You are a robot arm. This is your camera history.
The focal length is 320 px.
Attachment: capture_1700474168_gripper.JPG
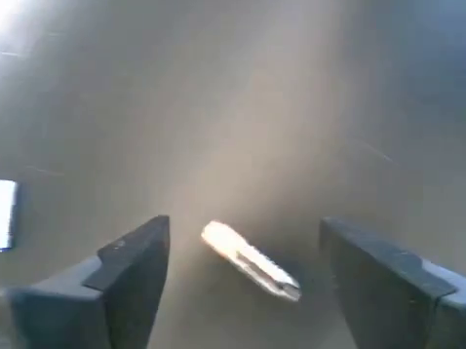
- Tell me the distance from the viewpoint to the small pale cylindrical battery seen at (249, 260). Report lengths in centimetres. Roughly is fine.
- 17 cm
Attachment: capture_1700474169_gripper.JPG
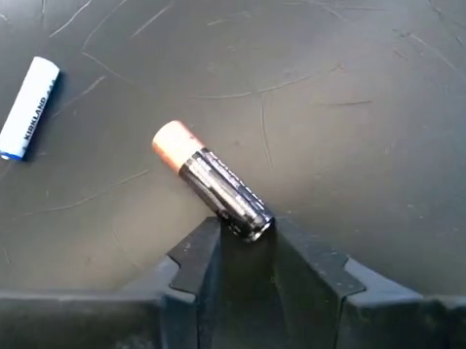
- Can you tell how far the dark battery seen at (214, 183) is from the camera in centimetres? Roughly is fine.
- 10 cm
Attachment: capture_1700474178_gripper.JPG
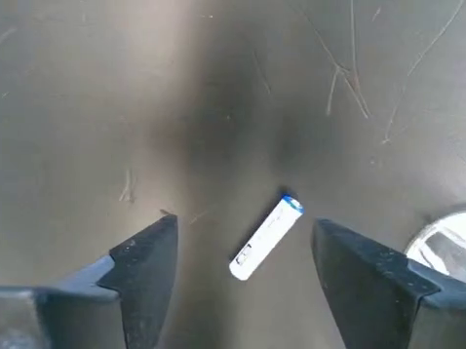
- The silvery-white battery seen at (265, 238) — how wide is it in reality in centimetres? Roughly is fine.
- 1 cm
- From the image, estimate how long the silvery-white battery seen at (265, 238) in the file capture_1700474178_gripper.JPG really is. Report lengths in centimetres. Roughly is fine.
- 5 cm
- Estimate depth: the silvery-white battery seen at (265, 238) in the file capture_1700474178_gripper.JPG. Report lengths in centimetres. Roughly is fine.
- 14 cm
